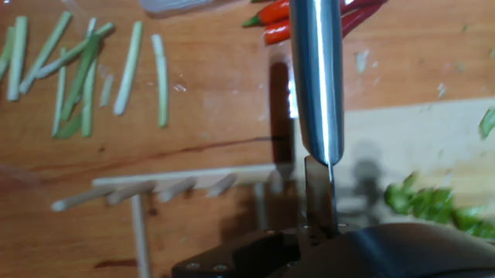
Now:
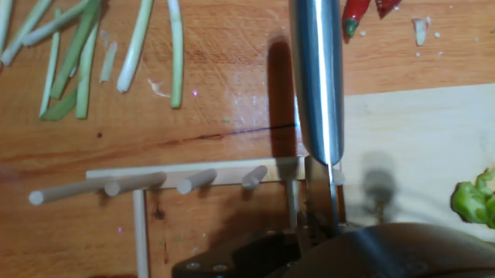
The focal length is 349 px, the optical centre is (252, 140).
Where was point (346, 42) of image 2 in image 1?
hidden
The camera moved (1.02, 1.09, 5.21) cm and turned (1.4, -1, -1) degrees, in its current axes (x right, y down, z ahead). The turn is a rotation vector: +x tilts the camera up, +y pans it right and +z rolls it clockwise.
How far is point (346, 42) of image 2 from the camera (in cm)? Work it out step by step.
Same point in image 1: hidden, so can't triangulate
Estimated depth ~ 30.6 cm
